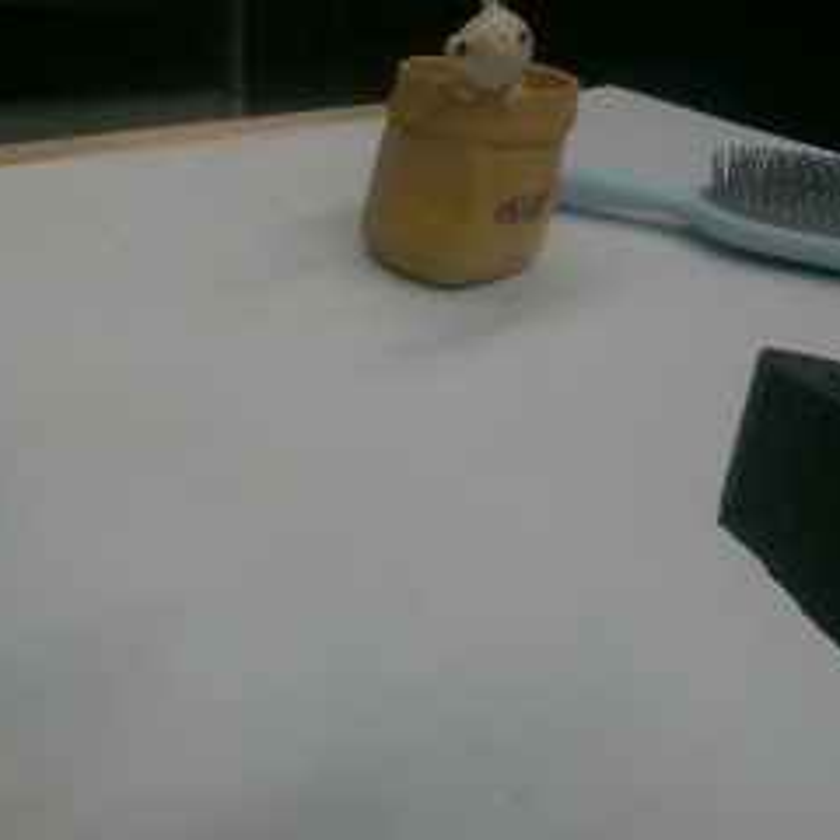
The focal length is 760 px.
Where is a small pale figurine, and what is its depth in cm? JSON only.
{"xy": [488, 50], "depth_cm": 25.9}
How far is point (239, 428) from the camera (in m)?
0.23
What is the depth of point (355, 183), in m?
0.42
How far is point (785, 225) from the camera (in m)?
0.36
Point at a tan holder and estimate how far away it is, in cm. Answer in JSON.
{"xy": [456, 204], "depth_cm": 29.4}
